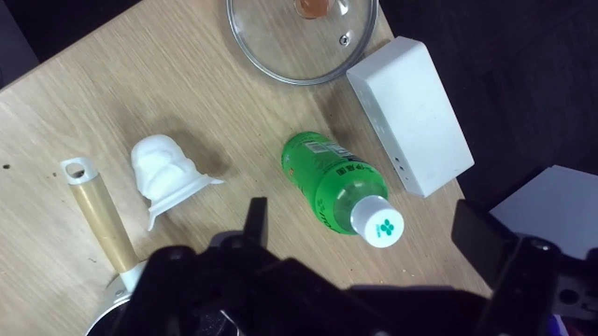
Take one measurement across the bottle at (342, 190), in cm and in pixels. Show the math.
True span ≈ 6.3 cm
Opposite edges: (322, 222), (362, 160)
Apparent span = √((362 − 322)² + (222 − 160)²) = 74 px
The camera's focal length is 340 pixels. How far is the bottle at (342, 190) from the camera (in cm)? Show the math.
Depth = focal length × true span / apparent span = 340 × 6.3 / 74 = 28.9 cm
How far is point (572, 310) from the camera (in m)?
0.11
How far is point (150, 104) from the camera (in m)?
0.38
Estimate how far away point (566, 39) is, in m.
1.34
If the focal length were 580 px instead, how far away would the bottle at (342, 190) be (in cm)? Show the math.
Depth = focal length × true span / apparent span = 580 × 6.3 / 74 = 49.4 cm
